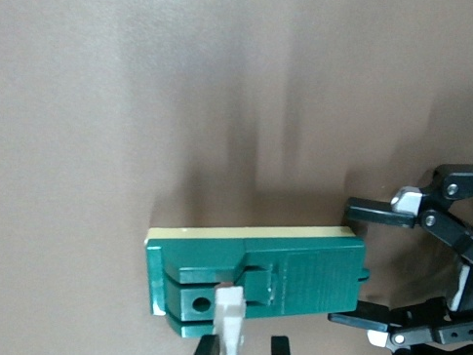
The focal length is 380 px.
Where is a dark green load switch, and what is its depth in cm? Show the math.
Position in the image: (282, 271)
Edge pixels: (149, 283), (366, 280)
Span in pixels = √((366 - 149)² + (283 - 280)²) = 217 px
Real span ≈ 12.0 cm
Depth = focal length · real span / span in pixels = 380 · 12.0 / 217 = 21.0 cm
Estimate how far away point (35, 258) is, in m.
0.211
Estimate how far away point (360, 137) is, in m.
0.212
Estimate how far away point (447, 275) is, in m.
0.258
